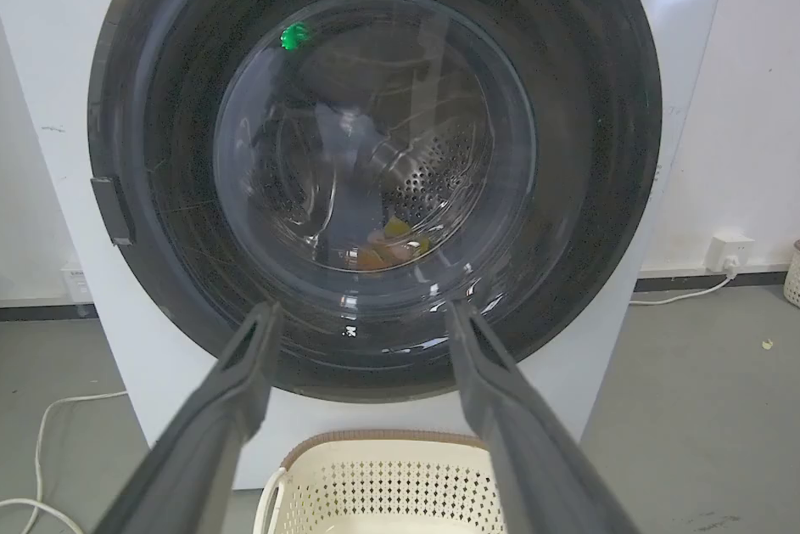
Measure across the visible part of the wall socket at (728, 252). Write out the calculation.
True span ≈ 10.9 cm
Edges: (722, 272), (735, 232)
Span in pixels = √((735 - 722)² + (272 - 232)²) = 42 px
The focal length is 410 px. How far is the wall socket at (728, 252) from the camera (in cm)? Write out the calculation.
Depth = focal length · true span / span in pixels = 410 · 10.9 / 42 = 106.4 cm
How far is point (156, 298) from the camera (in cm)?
41.0
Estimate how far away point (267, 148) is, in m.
0.40
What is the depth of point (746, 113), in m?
0.91
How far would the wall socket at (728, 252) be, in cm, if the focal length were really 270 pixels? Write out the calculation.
Depth = focal length · true span / span in pixels = 270 · 10.9 / 42 = 70.1 cm
